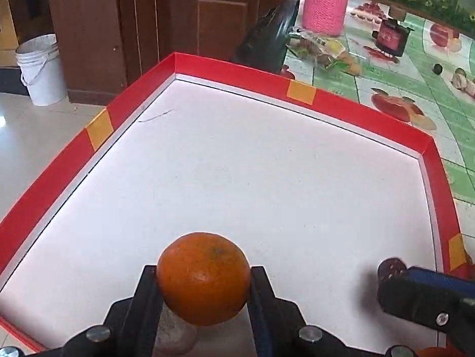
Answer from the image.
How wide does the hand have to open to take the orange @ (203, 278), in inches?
It's about 1.3 inches across.
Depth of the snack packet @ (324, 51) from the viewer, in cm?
Around 33.6 centimetres.
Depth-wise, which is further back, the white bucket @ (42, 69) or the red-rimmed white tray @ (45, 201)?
The white bucket lies farther out.
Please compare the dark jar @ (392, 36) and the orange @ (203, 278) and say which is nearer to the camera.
The orange is nearer.
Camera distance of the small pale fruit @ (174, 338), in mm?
About 116 millimetres from the camera.
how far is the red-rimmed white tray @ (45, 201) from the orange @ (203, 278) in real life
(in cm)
About 11.7 centimetres, straight-line.
